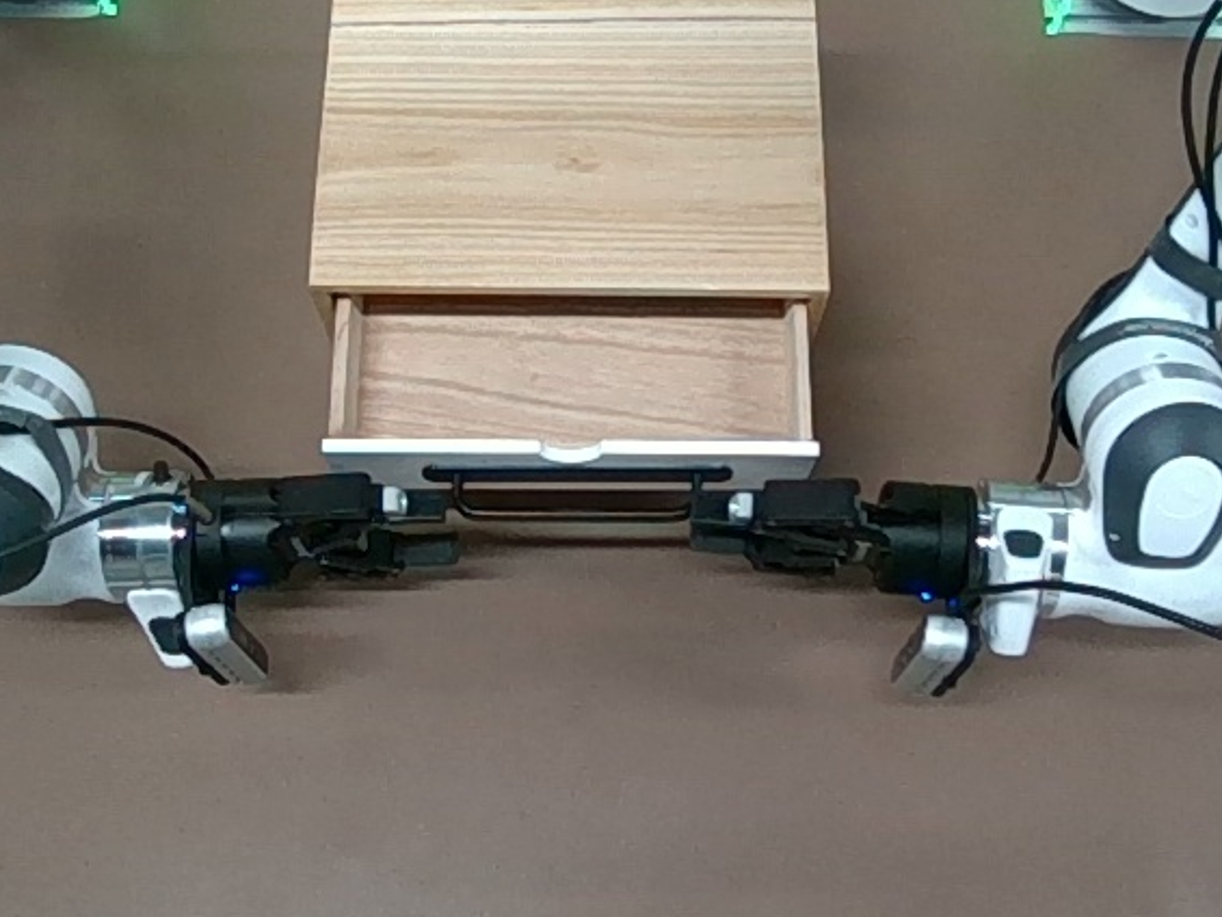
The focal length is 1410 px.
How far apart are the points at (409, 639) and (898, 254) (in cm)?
52.0
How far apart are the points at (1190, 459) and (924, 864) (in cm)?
37.7
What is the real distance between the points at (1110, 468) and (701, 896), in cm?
42.4
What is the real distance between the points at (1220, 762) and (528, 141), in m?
0.682
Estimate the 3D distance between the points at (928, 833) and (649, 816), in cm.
20.4
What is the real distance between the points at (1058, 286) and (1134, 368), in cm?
34.2
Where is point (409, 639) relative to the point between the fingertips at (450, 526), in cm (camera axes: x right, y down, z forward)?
-4.2, 8.9, 12.8
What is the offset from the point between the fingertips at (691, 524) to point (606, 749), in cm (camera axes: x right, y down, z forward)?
-5.2, 17.1, 12.5
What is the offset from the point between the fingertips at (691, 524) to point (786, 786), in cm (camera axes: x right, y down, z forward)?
8.1, 19.6, 11.6
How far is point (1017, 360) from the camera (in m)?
1.152
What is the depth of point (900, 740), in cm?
105.5
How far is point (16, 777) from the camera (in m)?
1.044
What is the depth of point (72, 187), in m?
1.209
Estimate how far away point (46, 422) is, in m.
0.857
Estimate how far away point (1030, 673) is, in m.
1.072
